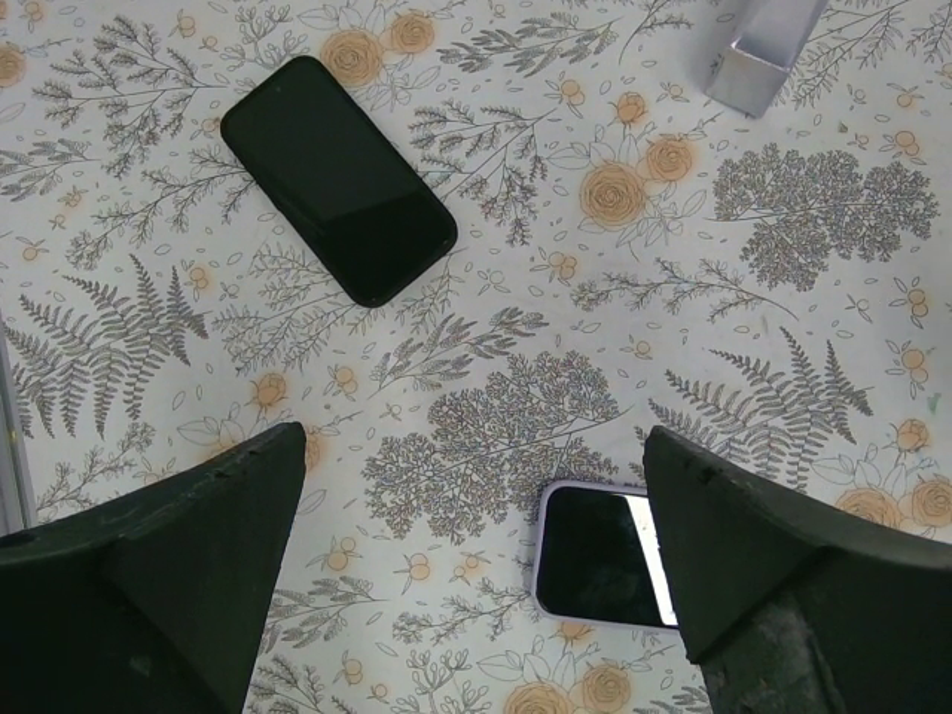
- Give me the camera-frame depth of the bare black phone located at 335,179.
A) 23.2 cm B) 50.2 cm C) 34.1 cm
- C
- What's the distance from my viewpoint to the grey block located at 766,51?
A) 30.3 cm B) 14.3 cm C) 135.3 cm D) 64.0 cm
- A
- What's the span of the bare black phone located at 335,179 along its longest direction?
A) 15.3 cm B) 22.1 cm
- A
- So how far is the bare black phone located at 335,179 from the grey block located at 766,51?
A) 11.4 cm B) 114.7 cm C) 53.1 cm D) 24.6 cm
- D
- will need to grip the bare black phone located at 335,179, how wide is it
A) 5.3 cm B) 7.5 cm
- B
